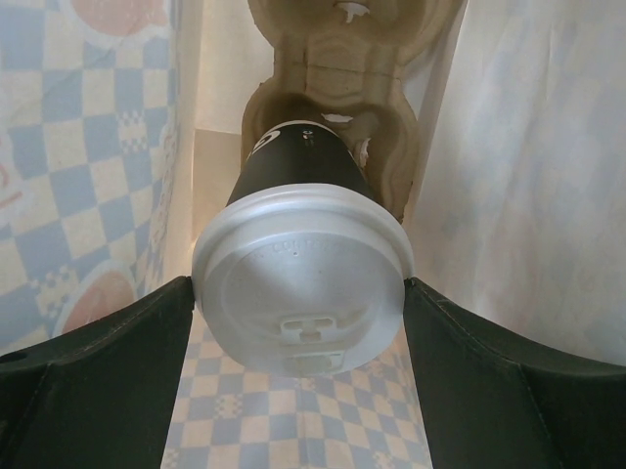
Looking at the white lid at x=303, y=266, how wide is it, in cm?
About 8.1 cm.
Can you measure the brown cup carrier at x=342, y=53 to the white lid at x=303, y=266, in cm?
Looks like 14.6 cm.
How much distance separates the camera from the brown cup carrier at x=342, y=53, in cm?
Depth: 21.7 cm.
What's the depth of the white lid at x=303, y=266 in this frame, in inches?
It's about 5.1 in away.
